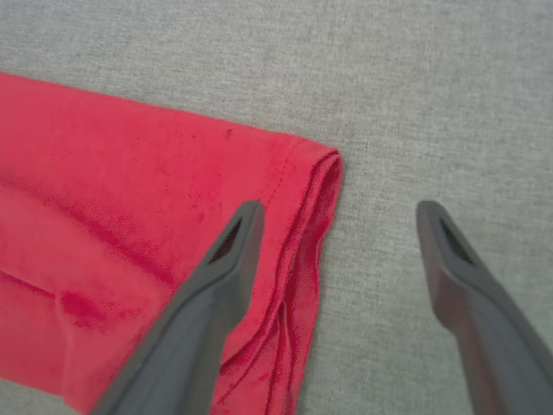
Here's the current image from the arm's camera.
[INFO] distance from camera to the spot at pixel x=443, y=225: 9.2 cm
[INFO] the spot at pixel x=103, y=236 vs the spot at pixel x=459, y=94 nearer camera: the spot at pixel x=459, y=94
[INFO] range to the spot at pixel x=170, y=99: 18.9 cm
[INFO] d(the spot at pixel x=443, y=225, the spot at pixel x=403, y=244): 5.9 cm
